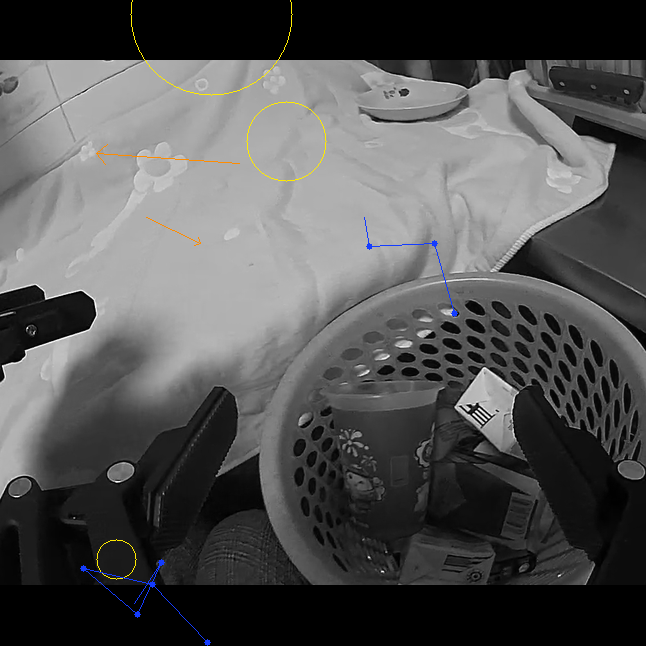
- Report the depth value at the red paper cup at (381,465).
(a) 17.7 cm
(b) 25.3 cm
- b
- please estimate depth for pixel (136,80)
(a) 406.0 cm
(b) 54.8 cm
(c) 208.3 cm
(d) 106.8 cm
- b
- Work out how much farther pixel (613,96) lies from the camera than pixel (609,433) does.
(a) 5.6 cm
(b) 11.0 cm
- a
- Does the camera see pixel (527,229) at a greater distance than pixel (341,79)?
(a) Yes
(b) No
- b
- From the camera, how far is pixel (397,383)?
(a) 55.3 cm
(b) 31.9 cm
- b
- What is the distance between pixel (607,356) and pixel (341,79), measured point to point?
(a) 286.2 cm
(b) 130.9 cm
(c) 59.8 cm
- c
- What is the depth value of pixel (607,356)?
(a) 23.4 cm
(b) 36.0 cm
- a
